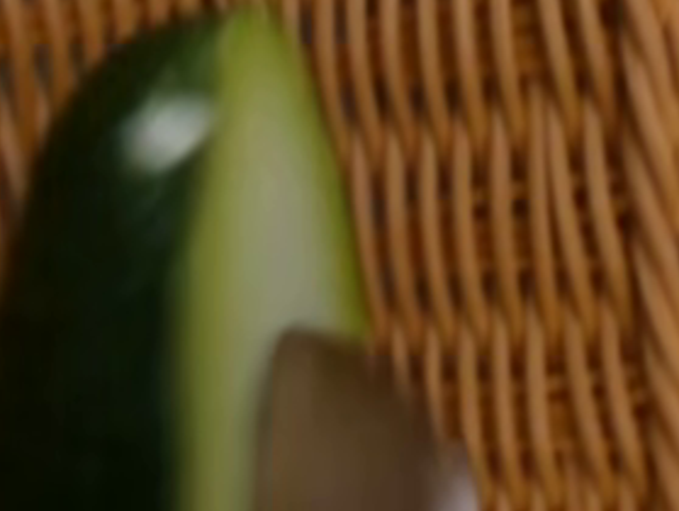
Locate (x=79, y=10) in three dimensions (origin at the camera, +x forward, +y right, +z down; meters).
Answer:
(0.175, -0.031, -0.029)

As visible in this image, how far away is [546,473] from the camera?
19.0 cm

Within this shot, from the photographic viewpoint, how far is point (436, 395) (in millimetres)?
189

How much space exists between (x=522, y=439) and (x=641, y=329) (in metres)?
0.023

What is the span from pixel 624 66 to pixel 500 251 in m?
0.028

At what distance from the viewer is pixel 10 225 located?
175 millimetres

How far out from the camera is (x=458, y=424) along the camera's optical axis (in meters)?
0.190

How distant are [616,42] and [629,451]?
5.1 cm

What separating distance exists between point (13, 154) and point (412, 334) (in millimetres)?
55

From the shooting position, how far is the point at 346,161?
0.181 m

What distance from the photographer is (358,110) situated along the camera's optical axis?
7.04 inches

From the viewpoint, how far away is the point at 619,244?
0.176 meters

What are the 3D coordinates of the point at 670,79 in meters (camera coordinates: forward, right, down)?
(0.168, 0.038, -0.020)

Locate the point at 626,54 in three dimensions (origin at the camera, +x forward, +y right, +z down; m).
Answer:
(0.166, 0.033, -0.023)

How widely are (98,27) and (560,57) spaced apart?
0.055m

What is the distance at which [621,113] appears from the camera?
171 mm

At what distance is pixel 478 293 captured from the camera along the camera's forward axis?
184 mm
